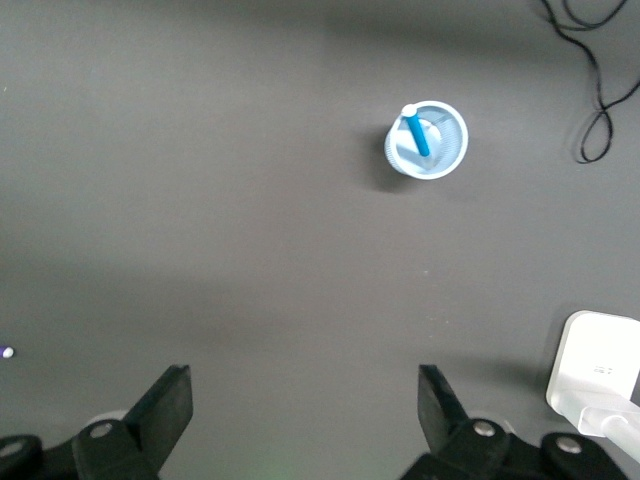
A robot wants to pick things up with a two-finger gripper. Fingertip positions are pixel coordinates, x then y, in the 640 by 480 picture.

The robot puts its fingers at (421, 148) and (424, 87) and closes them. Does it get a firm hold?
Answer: Yes

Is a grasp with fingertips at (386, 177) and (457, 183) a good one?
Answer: No

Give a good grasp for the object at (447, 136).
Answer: [[386, 167], [458, 169]]

